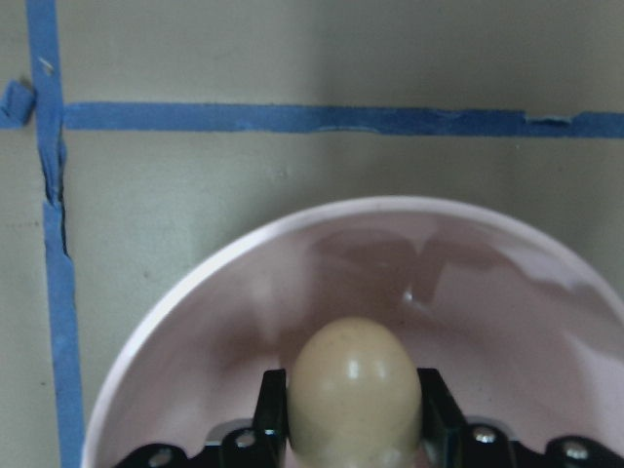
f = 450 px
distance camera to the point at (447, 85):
169 mm
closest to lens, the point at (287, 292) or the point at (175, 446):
the point at (175, 446)
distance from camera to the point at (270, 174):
168 mm
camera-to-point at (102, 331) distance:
170 mm
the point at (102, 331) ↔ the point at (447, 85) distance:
159 mm
